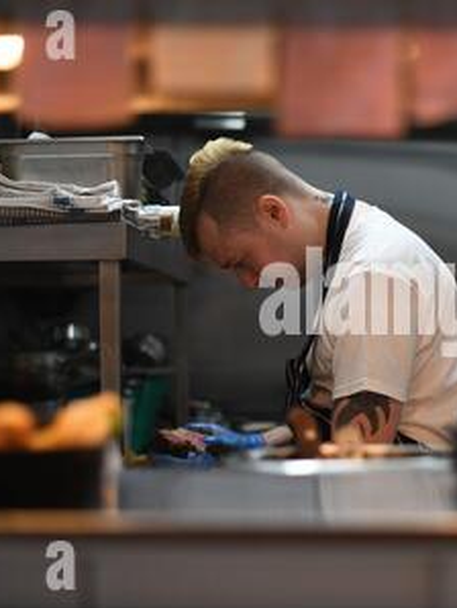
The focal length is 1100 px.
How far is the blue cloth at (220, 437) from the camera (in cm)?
232.7
